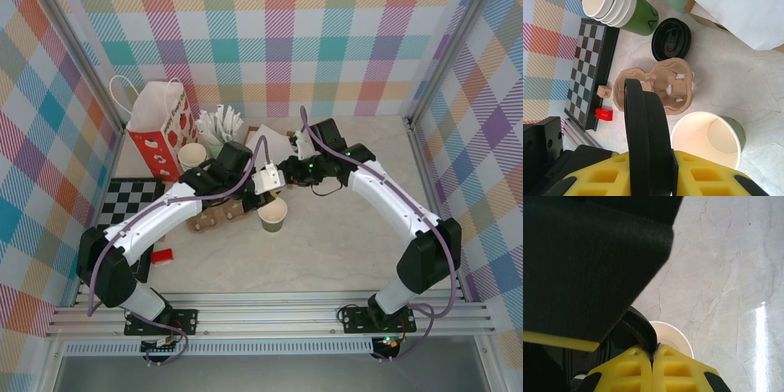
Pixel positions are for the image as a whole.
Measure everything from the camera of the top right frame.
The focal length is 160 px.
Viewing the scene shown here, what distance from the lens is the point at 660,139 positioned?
0.08 m

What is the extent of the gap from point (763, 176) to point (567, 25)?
2.374 ft

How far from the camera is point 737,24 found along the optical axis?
0.23 m

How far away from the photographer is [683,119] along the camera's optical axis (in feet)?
0.69

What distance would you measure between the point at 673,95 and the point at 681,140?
0.14 m

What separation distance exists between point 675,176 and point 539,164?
0.10 metres

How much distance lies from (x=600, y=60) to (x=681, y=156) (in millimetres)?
450

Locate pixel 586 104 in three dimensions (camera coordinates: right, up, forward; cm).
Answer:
(-21.1, -1.9, 51.8)

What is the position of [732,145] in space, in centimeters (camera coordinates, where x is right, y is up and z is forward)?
(13.8, -8.0, 27.2)

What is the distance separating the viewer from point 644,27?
1.152ft

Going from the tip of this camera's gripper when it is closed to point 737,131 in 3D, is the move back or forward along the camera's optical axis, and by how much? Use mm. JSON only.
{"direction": "forward", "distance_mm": 101}

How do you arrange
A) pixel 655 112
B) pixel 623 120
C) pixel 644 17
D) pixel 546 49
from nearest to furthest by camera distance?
pixel 655 112
pixel 644 17
pixel 623 120
pixel 546 49

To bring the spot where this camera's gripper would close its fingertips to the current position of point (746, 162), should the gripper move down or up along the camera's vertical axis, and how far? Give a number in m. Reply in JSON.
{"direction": "down", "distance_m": 0.070}

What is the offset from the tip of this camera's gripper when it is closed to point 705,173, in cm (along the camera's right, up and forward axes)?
(2.2, 0.2, -2.2)

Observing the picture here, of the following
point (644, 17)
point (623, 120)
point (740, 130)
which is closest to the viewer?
point (740, 130)

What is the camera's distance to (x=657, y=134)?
0.271 ft

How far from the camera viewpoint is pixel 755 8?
0.22 metres

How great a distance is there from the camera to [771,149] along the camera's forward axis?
0.24 m

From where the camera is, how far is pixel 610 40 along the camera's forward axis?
1.555 feet

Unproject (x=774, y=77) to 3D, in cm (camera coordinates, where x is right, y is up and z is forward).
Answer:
(18.4, 3.2, 23.8)

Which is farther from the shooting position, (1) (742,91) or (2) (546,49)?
(2) (546,49)

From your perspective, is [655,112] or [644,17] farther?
[644,17]

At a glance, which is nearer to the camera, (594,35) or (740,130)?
(740,130)

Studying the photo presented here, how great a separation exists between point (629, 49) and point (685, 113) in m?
0.24

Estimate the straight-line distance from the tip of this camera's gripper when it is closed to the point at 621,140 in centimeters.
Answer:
39.1

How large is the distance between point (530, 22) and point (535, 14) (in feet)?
0.10

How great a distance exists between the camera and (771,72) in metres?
0.24
